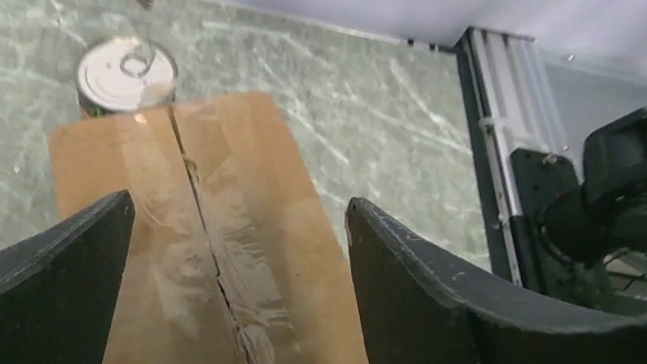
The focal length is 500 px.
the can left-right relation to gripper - Left.
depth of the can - 14.5 inches.
